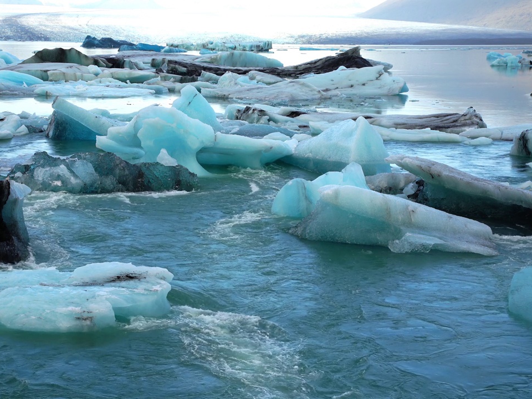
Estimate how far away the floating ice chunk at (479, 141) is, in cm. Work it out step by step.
Endpoints: (462, 142), (492, 139)
Physical span ≈ 42.3 cm
Apparent span = √((492 - 462)² + (142 - 139)²) = 30 px
Focal length ≈ 660 px
Distance from the camera = focal length · physical span / apparent span = 660 · 42.3 / 30 = 930.6 cm
